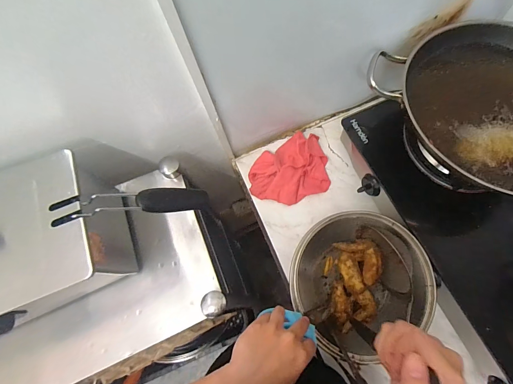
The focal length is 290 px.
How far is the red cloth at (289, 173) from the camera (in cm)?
65.8
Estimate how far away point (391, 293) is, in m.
0.465
